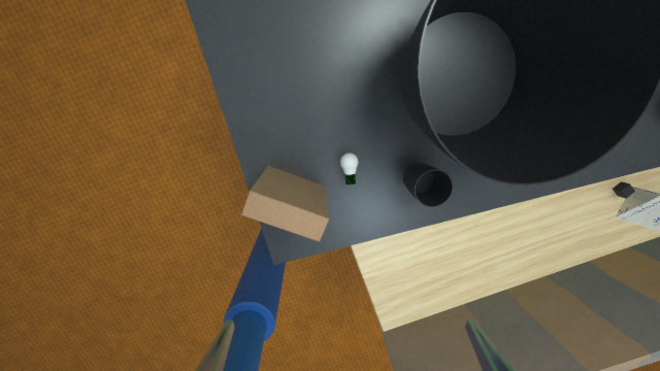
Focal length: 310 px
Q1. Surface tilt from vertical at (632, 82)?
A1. 6 degrees

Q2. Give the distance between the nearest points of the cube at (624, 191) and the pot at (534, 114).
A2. 24.3 cm

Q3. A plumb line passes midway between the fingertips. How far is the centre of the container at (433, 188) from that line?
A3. 15.8 cm

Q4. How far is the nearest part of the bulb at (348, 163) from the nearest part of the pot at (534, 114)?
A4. 9.9 cm

